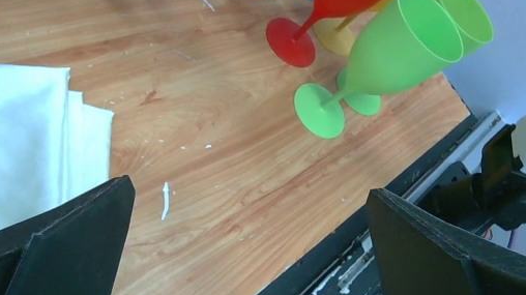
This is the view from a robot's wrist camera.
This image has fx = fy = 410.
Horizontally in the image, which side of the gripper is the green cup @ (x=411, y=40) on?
Right
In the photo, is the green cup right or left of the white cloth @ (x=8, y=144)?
Right
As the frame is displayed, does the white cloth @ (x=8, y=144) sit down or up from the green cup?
Down
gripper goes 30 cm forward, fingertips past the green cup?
Yes
